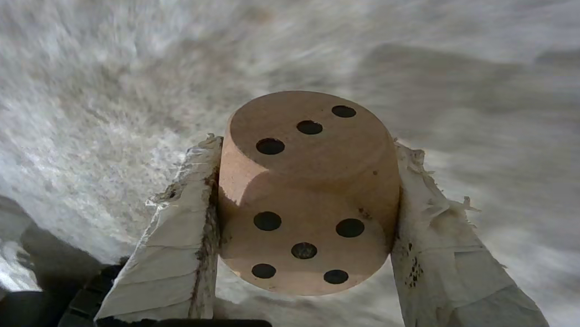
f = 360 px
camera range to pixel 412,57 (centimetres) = 17.8
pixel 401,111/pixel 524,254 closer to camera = pixel 401,111
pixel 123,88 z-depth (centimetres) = 23.9
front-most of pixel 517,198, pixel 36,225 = pixel 517,198
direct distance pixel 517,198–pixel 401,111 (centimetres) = 8.9
